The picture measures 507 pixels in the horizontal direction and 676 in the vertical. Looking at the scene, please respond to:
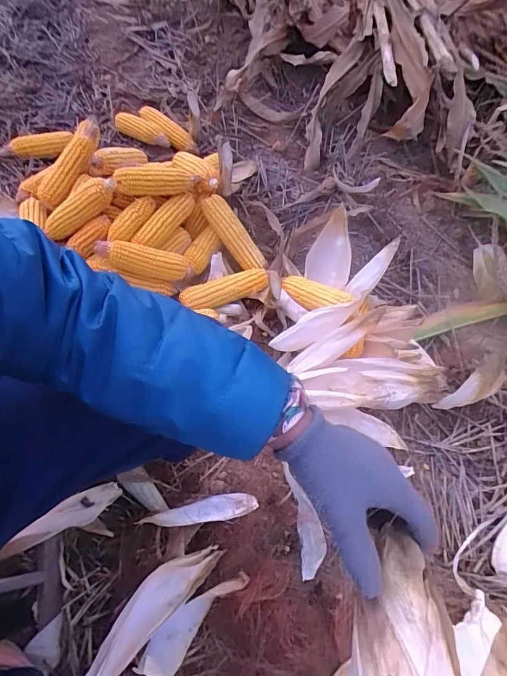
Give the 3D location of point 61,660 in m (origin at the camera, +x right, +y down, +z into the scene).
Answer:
(-0.254, 0.428, 0.534)

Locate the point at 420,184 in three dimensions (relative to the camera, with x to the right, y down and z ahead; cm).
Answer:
(44.1, -40.7, 106.7)

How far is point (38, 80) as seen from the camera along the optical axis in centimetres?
127.4

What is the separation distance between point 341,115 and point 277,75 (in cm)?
32.7

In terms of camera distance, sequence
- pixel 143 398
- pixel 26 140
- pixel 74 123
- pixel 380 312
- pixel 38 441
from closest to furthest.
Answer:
pixel 143 398
pixel 38 441
pixel 380 312
pixel 26 140
pixel 74 123

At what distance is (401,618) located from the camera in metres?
0.277

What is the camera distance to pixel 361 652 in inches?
10.94

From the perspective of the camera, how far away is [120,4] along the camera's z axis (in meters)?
1.627

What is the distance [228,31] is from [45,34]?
65.5cm

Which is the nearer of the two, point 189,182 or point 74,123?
point 189,182

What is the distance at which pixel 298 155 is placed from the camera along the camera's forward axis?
117.4 cm

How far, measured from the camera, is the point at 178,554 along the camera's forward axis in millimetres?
608

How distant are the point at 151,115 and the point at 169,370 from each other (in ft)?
3.756

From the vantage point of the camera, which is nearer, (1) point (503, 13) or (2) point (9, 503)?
(2) point (9, 503)

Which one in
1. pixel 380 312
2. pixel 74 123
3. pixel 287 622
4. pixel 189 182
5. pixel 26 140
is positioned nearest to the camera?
pixel 287 622

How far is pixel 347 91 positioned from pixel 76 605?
136.7 centimetres

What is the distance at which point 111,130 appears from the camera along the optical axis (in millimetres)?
1200

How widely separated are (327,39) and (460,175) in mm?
667

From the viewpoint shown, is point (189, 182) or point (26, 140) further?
point (26, 140)

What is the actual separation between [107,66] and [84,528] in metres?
1.482

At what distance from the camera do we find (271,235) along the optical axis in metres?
1.003

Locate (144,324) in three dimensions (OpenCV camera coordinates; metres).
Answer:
(-0.078, -0.009, 0.287)

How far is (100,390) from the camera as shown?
279 mm
